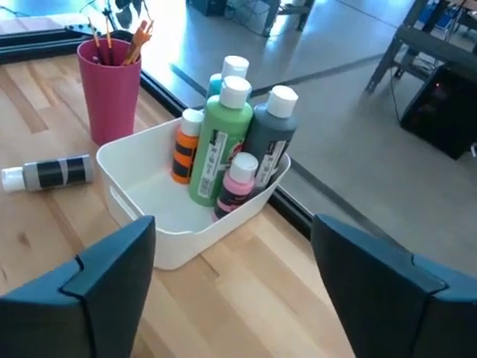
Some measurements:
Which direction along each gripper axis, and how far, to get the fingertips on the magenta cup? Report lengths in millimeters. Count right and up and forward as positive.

-134, 15, 310

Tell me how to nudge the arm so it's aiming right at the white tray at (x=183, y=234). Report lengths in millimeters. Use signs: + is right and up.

-35, -95

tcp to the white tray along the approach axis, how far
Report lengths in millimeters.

157

